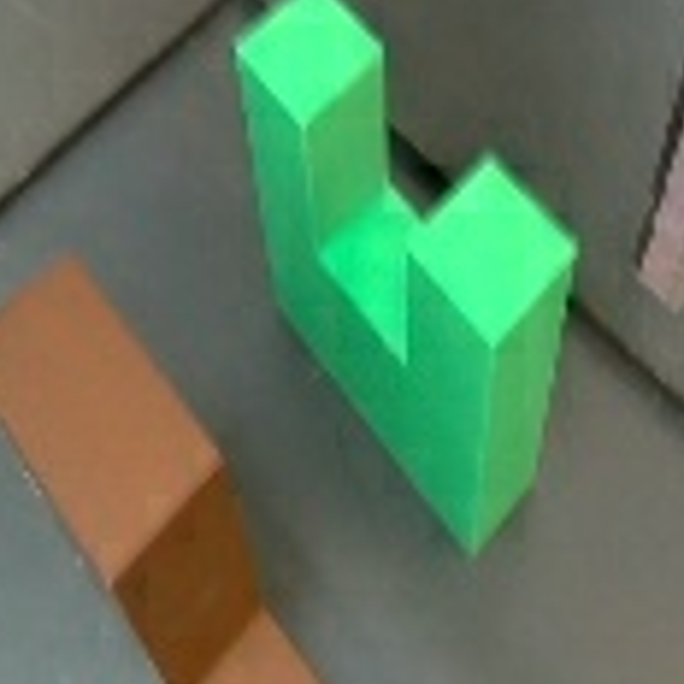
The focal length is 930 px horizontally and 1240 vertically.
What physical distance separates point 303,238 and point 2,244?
0.451 ft

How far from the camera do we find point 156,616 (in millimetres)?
219

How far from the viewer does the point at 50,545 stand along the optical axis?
0.31 m

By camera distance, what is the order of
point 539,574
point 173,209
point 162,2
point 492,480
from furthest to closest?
point 162,2 → point 173,209 → point 539,574 → point 492,480

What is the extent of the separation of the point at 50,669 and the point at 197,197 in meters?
0.14

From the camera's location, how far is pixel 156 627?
0.22 m

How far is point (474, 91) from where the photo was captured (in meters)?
0.34

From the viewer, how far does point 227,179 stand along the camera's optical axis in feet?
1.20

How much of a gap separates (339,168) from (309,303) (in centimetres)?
5.1

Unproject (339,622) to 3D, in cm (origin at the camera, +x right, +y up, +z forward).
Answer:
(0.0, -6.4, 29.4)

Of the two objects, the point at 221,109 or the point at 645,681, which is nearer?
the point at 645,681

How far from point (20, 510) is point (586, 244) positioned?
202 mm

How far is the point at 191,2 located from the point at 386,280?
0.17m

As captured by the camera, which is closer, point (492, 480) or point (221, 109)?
point (492, 480)

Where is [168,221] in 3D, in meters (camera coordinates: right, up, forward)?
(-0.066, 0.035, 0.359)

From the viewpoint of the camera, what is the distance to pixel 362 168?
276mm

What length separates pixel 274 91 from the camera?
9.79 inches

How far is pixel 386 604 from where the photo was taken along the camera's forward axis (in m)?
0.29

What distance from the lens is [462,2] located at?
0.34 m

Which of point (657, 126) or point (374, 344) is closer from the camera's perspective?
point (374, 344)

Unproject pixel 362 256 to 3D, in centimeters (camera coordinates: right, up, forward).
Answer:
(0.7, 2.0, 28.1)

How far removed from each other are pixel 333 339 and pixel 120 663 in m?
0.10

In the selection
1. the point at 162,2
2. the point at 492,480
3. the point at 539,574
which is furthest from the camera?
the point at 162,2
